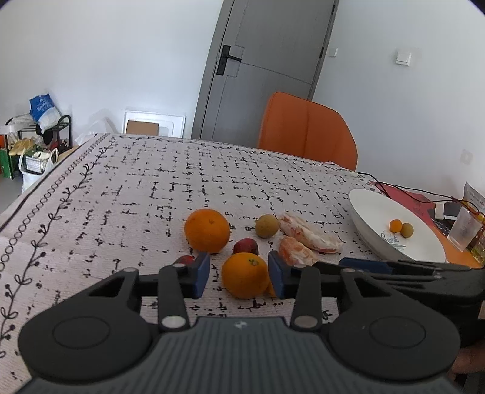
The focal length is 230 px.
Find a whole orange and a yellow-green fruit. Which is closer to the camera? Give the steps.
Whole orange: pixel (206, 229), depth: about 19.3 cm
Yellow-green fruit: pixel (266, 225), depth: about 24.3 cm
Compare the depths: 19.3 < 24.3
Answer: whole orange
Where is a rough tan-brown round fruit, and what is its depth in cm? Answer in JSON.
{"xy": [406, 232], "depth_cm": 31.7}
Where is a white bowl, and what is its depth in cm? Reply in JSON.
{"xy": [372, 211], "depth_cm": 35.7}
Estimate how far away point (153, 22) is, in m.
1.109
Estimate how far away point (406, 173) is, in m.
0.863
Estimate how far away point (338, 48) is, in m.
1.308
